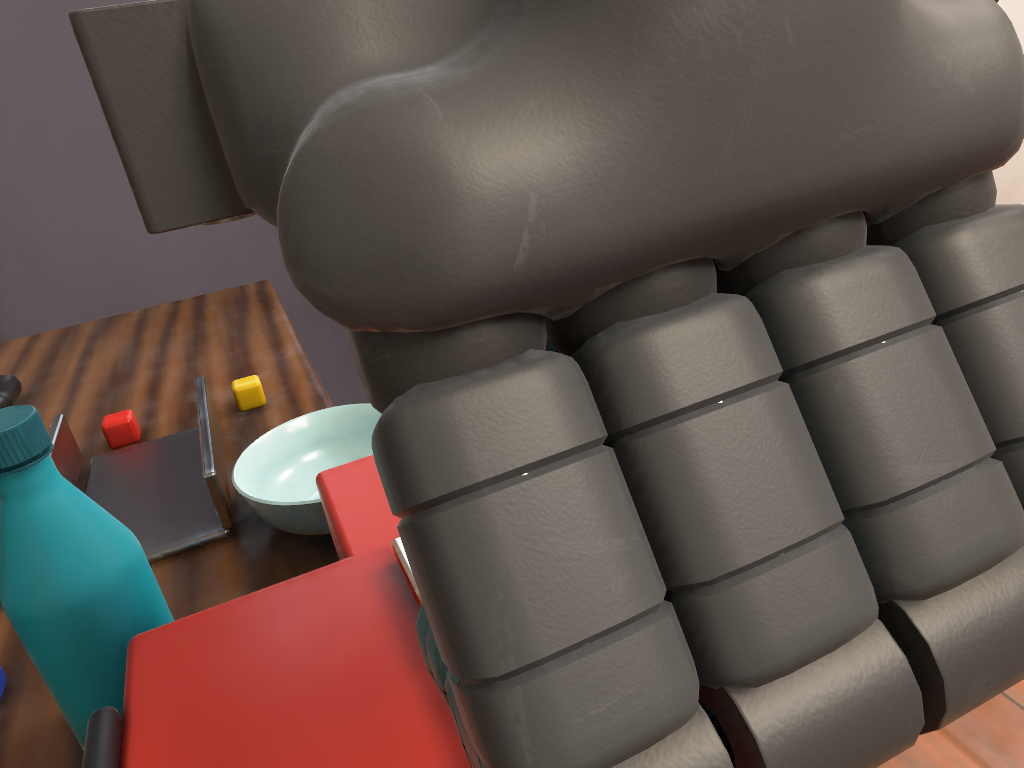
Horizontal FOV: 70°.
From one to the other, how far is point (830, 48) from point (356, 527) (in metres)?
0.37

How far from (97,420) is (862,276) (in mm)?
889

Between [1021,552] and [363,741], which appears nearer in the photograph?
[1021,552]

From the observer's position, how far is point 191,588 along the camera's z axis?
52.9 centimetres

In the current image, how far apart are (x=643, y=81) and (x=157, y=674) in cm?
34.8

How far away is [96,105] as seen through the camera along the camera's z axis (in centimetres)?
169.4

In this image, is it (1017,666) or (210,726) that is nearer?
(1017,666)

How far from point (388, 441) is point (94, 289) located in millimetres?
2036

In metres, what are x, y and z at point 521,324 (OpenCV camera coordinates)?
(0.001, -0.008, 0.093)

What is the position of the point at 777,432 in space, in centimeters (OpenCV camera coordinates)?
(3.5, 0.6, 9.6)

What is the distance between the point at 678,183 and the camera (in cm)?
8.5

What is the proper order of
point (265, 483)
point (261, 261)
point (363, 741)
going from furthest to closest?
point (261, 261), point (265, 483), point (363, 741)

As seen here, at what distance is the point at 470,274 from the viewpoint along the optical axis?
8.0 centimetres

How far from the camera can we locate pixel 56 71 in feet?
5.39

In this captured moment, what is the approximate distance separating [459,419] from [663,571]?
3.4 cm

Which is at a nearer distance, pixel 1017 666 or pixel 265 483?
pixel 1017 666

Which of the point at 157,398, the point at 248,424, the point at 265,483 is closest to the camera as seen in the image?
the point at 265,483

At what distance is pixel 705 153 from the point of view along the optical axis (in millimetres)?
85

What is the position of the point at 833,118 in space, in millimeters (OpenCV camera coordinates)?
(40, -33, 90)

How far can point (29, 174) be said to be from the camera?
168.9 centimetres

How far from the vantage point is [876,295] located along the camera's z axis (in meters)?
0.10

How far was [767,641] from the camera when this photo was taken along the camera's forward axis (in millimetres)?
89

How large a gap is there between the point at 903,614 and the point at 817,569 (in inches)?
0.68
